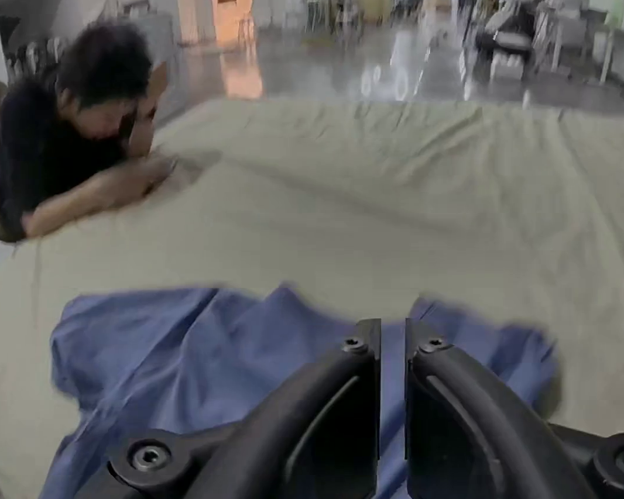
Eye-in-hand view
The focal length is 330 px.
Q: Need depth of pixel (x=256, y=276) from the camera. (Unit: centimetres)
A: Around 43.1 centimetres.
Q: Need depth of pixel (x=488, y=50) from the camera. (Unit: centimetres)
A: Around 287.2 centimetres.
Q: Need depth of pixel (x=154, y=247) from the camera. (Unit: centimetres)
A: Around 49.9 centimetres.
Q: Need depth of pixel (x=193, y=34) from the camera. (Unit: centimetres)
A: Around 602.5 centimetres.
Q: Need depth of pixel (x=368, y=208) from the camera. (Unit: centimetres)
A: Around 50.7 centimetres.
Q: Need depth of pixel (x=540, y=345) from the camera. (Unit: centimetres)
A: Around 28.7 centimetres.
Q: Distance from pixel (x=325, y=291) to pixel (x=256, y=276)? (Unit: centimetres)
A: I'd say 9.4 centimetres.
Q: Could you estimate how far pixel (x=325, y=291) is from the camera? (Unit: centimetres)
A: Approximately 40.0 centimetres.
